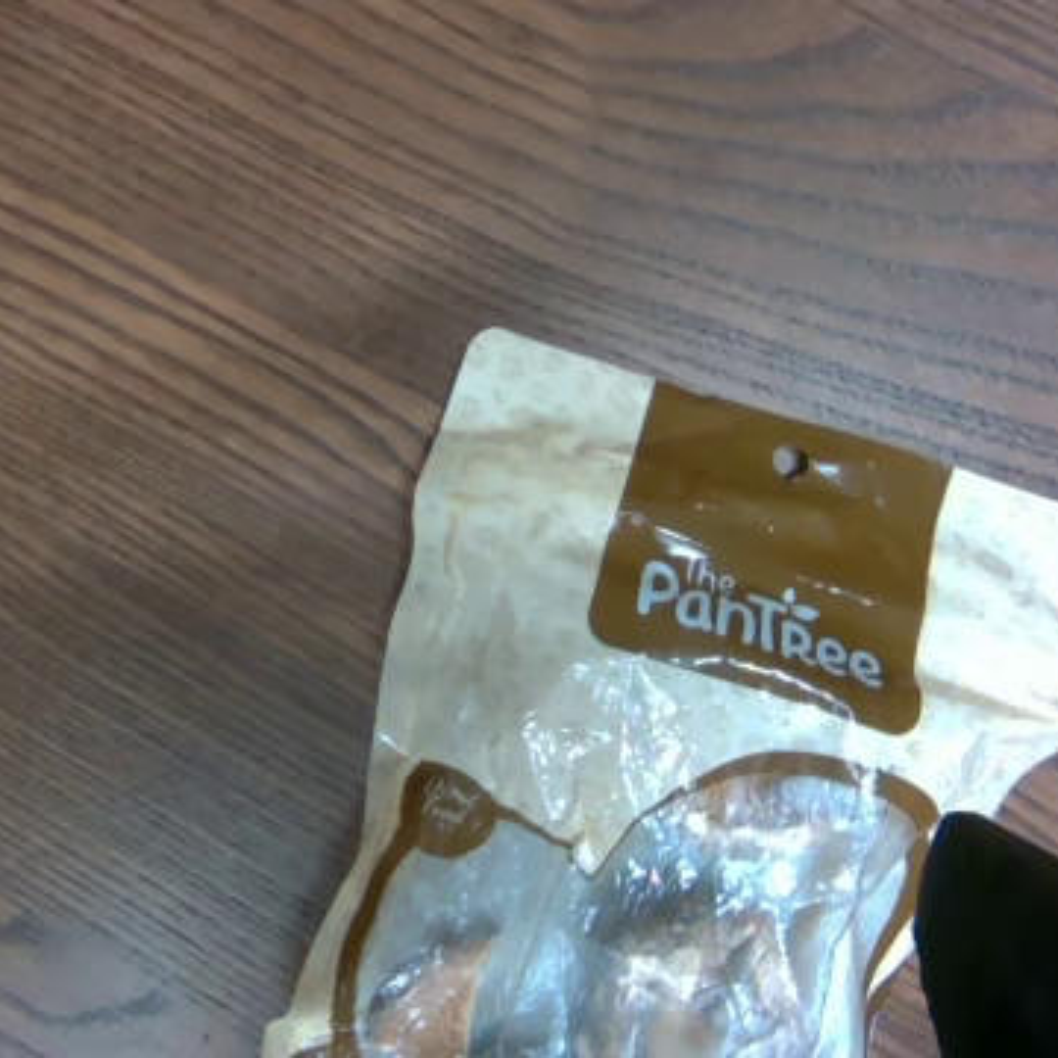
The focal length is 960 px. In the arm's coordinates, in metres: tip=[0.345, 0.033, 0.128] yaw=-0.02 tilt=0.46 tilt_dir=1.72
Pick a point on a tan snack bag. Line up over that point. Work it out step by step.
Tan snack bag: at (747, 768)
Going straight down, the gripper lands at: (439, 681)
Error right in the image ~ 0.064 m
Error up in the image ~ -0.015 m
Image right, in the arm's axes = (cos(yaw), sin(yaw)) = (cos(-0.02), sin(-0.02)) = (1.000, -0.020)
Image up, in the arm's axes = (-sin(yaw), cos(yaw)) = (0.020, 1.000)
Move = error right * image right + error up * image up = 0.064 * (1.000, -0.020) + (-0.015) * (0.020, 1.000) = (0.064, -0.016) m
Goal = tip + move = (0.345, 0.033) + (0.064, -0.016) = (0.409, 0.017) m
Distance to move = sqrt(0.064**2 + (-0.016)**2) = 0.066 m
Lined up before the move (within 0.02 m)? 0.066 >= 0.02, so no
